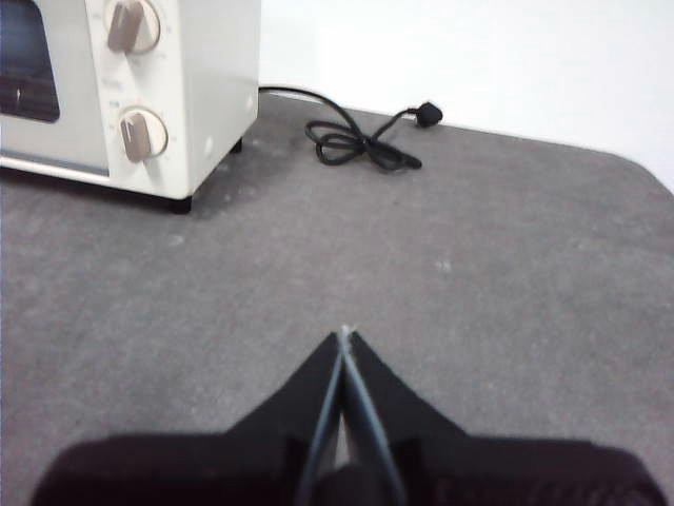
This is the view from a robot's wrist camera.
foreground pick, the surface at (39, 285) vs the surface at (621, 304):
surface at (39, 285)
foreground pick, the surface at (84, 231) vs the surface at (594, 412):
surface at (594, 412)
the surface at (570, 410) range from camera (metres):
0.305
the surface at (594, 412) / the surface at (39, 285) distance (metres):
0.376
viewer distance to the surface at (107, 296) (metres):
0.325
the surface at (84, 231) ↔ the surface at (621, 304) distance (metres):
0.451
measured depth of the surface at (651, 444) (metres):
0.292
